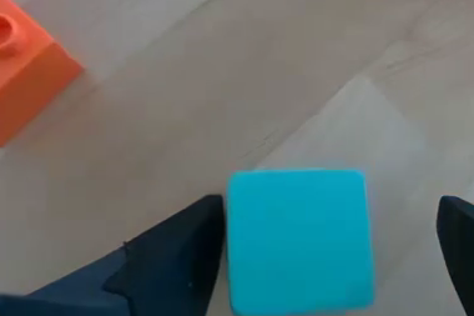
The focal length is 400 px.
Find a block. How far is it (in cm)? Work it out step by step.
Location: (301, 259)
Edges: (296, 170), (303, 314)
Apparent span = √((303 - 296)² + (314 - 170)²) = 144 px
True span ≈ 2.9 cm
Distance = focal length × true span / apparent span = 400 × 2.9 / 144 = 8.1 cm
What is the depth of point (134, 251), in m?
0.073
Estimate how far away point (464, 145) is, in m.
0.118
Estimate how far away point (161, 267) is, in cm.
6.9
